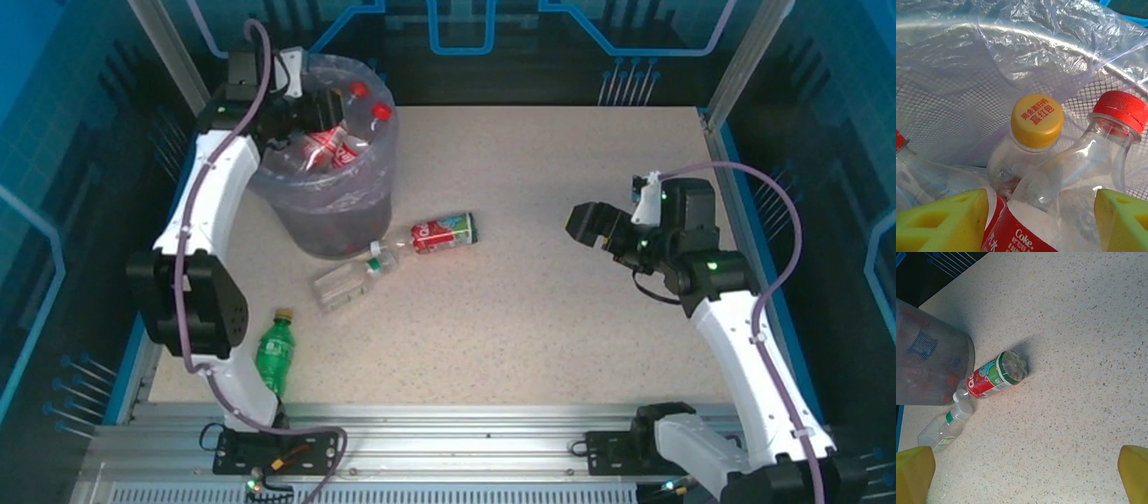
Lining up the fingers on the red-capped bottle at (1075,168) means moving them 0.018m right and 0.002m up.
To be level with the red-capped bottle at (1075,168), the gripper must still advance 0.021m.
